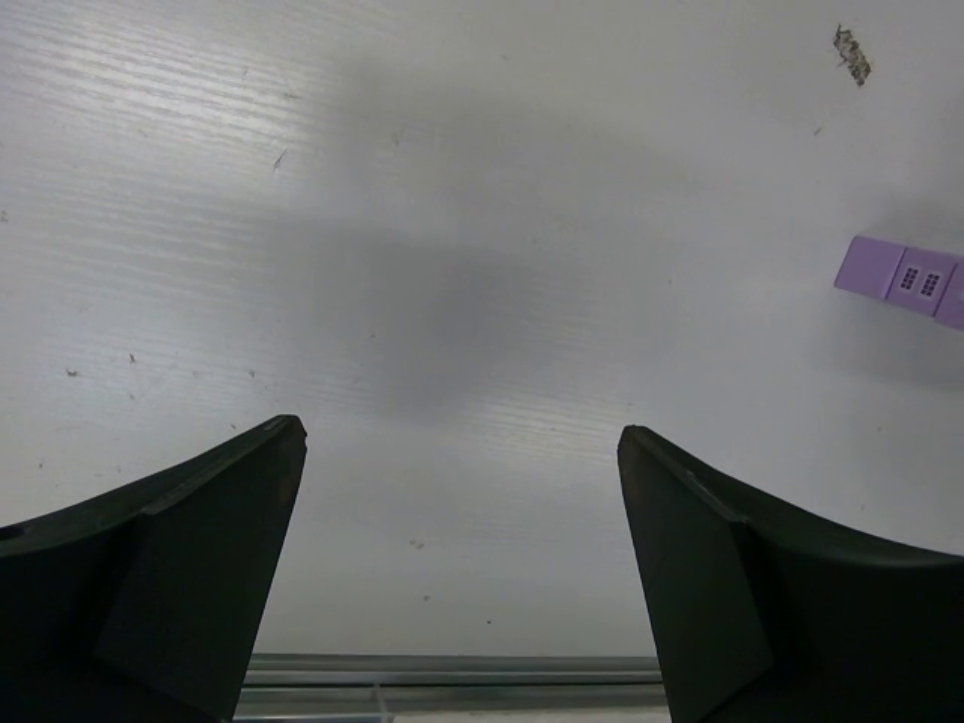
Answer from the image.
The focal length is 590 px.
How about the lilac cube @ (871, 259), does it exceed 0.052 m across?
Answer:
No.
